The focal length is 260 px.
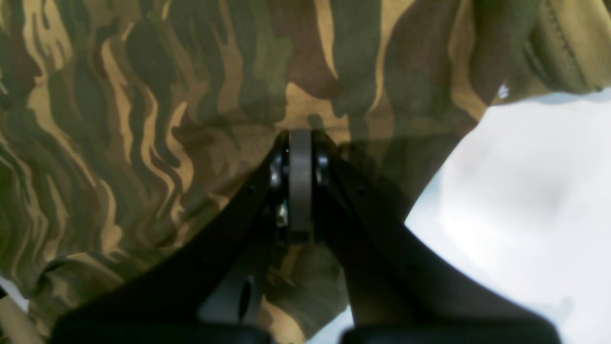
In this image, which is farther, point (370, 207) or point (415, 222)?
point (415, 222)

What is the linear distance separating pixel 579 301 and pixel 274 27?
6.21 inches

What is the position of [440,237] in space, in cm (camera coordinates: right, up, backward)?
(5.4, -2.6, -10.5)

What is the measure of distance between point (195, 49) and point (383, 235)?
0.360 feet

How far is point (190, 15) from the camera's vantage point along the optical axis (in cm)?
11.2

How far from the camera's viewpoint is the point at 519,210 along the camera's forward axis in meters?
0.095

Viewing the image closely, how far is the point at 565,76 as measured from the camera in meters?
0.082

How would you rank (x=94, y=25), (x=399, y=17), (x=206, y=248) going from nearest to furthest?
(x=206, y=248)
(x=399, y=17)
(x=94, y=25)

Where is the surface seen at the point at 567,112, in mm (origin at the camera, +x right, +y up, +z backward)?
(86, 19, -84)

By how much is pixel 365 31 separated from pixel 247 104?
0.056 m

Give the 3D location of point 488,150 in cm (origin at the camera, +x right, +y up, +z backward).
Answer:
(6.5, 0.8, -9.3)

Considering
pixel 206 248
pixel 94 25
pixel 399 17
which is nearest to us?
pixel 206 248

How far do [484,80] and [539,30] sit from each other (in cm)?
2.0

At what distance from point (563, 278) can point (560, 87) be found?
7.0 centimetres

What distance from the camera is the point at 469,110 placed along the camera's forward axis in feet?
0.306

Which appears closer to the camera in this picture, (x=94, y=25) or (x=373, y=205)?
(x=373, y=205)

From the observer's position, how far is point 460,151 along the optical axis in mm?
97

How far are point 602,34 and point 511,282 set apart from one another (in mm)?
89

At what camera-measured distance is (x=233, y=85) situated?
114 mm

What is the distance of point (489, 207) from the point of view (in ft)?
0.319

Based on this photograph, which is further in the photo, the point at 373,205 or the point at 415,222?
the point at 415,222

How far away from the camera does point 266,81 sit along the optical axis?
0.361 ft

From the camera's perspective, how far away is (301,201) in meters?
0.093
